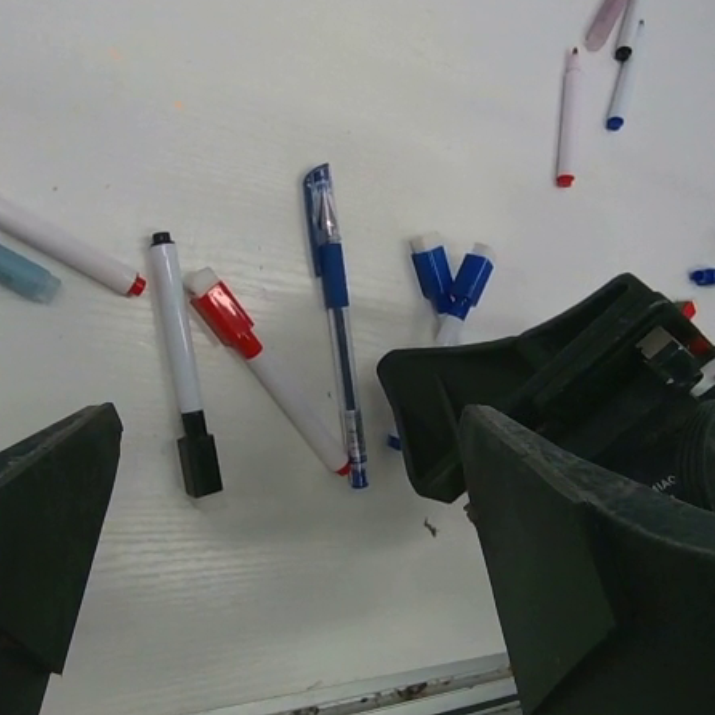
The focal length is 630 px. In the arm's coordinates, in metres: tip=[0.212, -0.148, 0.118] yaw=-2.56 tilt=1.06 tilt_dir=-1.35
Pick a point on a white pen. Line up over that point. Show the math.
White pen: at (201, 468)
Where the gripper would land: (149, 409)
Gap right in the picture ≈ 0.018 m
Gap up in the picture ≈ -0.024 m
Picture right, in the arm's axes = (cos(yaw), sin(yaw)) = (cos(-2.56), sin(-2.56)) = (-0.836, -0.549)
Picture up, in the arm's axes = (-sin(yaw), cos(yaw)) = (0.549, -0.836)
Move = gap right * picture right + gap up * picture up = 0.018 * (-0.836, -0.549) + (-0.024) * (0.549, -0.836) = (-0.028, 0.010) m
Target = tip + move = (0.212, -0.148) + (-0.028, 0.010) = (0.184, -0.138) m
Length of the move = sqrt((-0.028)^2 + 0.010^2) = 0.030 m
Lined up already (within 0.02 m)? 0.030 >= 0.02, so no
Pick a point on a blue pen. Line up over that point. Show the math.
Blue pen: at (326, 238)
Where the gripper would land: (149, 409)
Gap right in the picture ≈ 0.077 m
Gap up in the picture ≈ 0.075 m
Picture right, in the arm's axes = (cos(yaw), sin(yaw)) = (cos(-2.56), sin(-2.56)) = (-0.836, -0.549)
Picture up, in the arm's axes = (-sin(yaw), cos(yaw)) = (0.549, -0.836)
Move = gap right * picture right + gap up * picture up = 0.077 * (-0.836, -0.549) + 0.075 * (0.549, -0.836) = (-0.023, -0.105) m
Target = tip + move = (0.212, -0.148) + (-0.023, -0.105) = (0.189, -0.253) m
Length of the move = sqrt((-0.023)^2 + (-0.105)^2) = 0.107 m
Lined up already (within 0.02 m)? 0.107 >= 0.02, so no
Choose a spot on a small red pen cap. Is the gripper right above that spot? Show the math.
Small red pen cap: at (215, 302)
Where the gripper would land: (149, 409)
Gap right in the picture ≈ 0.023 m
Gap up in the picture ≈ 0.042 m
Picture right, in the arm's axes = (cos(yaw), sin(yaw)) = (cos(-2.56), sin(-2.56)) = (-0.836, -0.549)
Picture up, in the arm's axes = (-sin(yaw), cos(yaw)) = (0.549, -0.836)
Move = gap right * picture right + gap up * picture up = 0.023 * (-0.836, -0.549) + 0.042 * (0.549, -0.836) = (0.004, -0.048) m
Target = tip + move = (0.212, -0.148) + (0.004, -0.048) = (0.216, -0.196) m
Length of the move = sqrt(0.004^2 + (-0.048)^2) = 0.048 m
Lined up (within 0.02 m)? 0.048 >= 0.02, so no
